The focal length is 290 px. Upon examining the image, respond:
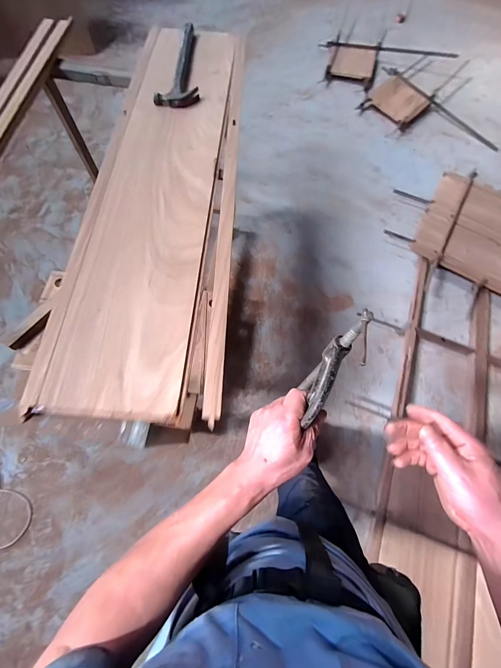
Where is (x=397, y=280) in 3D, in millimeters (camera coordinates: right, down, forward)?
(783, -286, 1532)

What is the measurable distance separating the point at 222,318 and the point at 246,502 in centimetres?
39.9

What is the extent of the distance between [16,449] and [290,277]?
1.465m

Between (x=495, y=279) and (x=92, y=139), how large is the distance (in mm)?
2444

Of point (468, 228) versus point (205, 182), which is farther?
point (468, 228)

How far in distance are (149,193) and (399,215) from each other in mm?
1468

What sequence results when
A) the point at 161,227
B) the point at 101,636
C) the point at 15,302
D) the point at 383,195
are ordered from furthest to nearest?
the point at 383,195
the point at 15,302
the point at 161,227
the point at 101,636

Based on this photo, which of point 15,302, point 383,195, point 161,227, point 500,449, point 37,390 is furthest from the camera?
point 383,195

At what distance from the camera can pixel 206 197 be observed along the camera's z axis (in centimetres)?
76.5

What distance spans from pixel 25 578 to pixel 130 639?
1201mm

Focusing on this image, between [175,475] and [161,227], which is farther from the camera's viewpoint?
[175,475]

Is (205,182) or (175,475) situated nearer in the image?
(205,182)

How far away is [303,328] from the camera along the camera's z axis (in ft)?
4.849

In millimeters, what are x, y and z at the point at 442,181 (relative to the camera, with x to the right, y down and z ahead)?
(1096, -867, 1632)

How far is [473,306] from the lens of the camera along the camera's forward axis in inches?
55.27

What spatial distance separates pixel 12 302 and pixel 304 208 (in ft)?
5.394

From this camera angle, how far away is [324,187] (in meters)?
1.787

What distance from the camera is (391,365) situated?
4.558 ft

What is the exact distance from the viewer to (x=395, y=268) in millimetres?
1520

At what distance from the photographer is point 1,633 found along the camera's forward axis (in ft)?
3.165

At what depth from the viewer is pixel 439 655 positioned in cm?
91.2

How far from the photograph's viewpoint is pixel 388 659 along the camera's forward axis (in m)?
0.243

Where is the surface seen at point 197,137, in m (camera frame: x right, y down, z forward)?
(-0.155, -0.573, 0.835)
